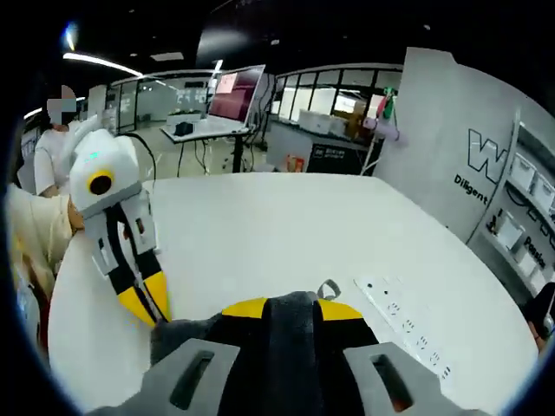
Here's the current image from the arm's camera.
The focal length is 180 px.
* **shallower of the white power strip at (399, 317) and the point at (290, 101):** the white power strip at (399, 317)
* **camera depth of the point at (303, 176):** 65.0 centimeters
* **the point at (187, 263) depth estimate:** 24.9 centimeters
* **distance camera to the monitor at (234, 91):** 56.9 centimeters
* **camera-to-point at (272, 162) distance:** 278.4 centimeters
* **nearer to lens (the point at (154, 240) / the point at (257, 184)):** the point at (154, 240)
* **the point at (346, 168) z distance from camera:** 235.4 centimeters
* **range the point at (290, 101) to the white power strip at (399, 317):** 625.2 centimeters
